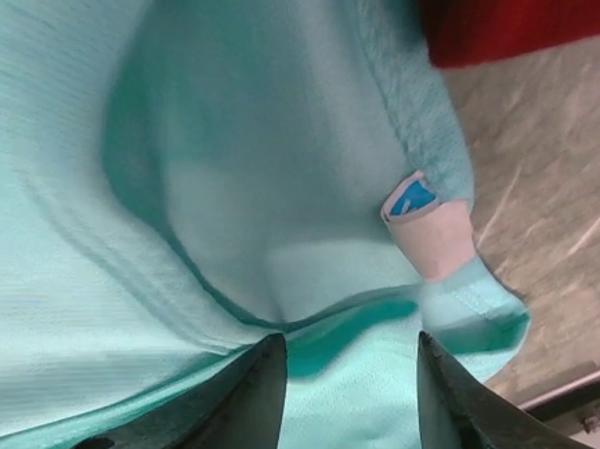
> From the wrist camera view, how far is the teal fabric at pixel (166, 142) from the fingertips (millimetres)? Digits only.
75
